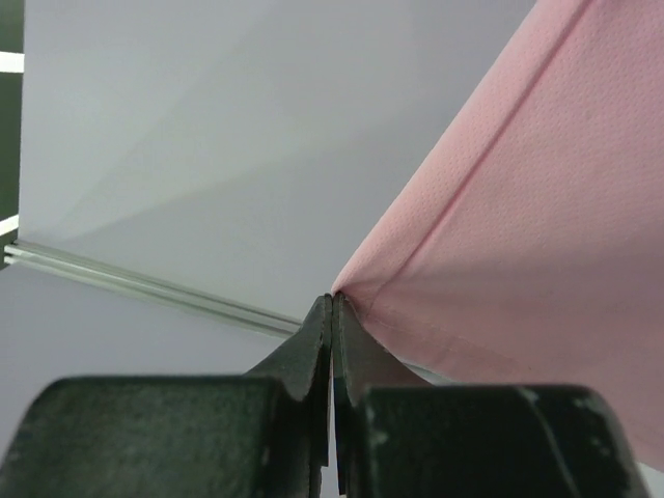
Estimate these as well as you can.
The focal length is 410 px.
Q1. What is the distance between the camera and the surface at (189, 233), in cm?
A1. 64.6 centimeters, roughly.

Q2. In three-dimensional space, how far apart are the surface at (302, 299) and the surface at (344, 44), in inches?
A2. Just about 15.7 inches.

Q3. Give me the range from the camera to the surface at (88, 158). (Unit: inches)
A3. The camera is 23.5 inches from the surface at (88, 158).

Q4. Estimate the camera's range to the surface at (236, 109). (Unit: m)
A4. The surface at (236, 109) sits about 0.568 meters away.

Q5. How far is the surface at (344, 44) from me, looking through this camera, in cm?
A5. 53.4 centimeters from the camera.

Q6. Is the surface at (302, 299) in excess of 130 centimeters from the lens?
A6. no

